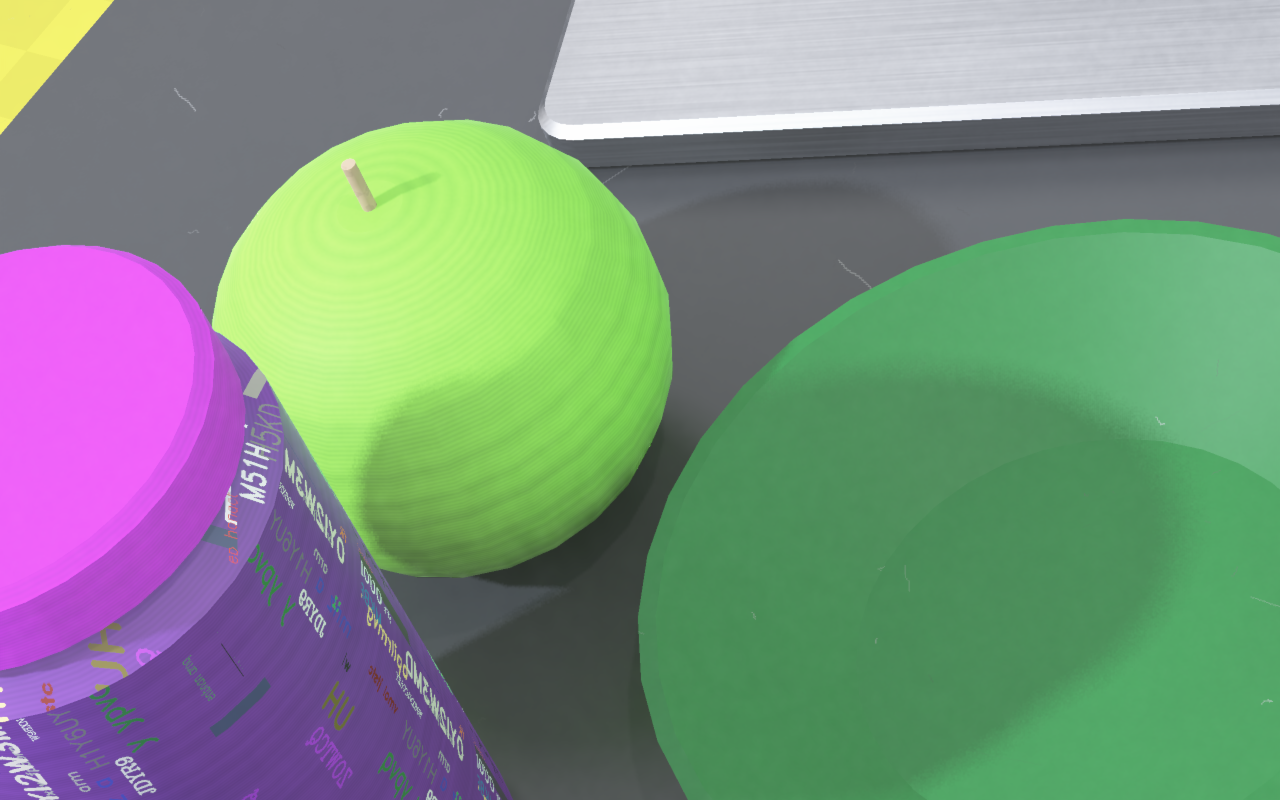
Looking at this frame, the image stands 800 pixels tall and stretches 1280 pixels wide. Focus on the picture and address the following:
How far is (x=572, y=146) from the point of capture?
1.890 ft

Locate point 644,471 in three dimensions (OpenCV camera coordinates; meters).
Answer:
(0.001, 0.013, 0.529)

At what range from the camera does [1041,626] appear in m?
0.478

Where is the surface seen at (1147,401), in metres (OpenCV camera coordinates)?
(0.086, 0.000, 0.497)

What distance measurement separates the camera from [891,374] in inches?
19.86

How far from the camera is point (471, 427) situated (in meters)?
0.473

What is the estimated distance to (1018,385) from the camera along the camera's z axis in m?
0.504

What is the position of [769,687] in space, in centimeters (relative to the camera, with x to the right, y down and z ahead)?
(2.1, 4.7, 47.6)

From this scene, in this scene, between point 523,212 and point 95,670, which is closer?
point 95,670

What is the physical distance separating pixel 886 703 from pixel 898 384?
0.193 ft

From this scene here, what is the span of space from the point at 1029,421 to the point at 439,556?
0.104m

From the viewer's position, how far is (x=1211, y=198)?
1.744 ft

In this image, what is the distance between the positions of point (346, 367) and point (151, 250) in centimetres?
14.4

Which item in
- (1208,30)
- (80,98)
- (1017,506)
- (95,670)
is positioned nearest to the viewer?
(95,670)

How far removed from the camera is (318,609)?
16.02 inches

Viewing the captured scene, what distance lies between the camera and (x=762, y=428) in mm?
498

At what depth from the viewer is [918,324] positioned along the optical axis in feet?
1.658

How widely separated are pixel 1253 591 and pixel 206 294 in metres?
0.227

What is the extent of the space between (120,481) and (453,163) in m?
0.126

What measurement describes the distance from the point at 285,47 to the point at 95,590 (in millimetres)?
277

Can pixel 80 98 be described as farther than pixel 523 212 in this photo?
Yes

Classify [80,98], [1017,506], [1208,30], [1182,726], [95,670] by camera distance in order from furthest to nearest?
[80,98] → [1208,30] → [1017,506] → [1182,726] → [95,670]

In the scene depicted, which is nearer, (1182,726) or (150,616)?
(150,616)
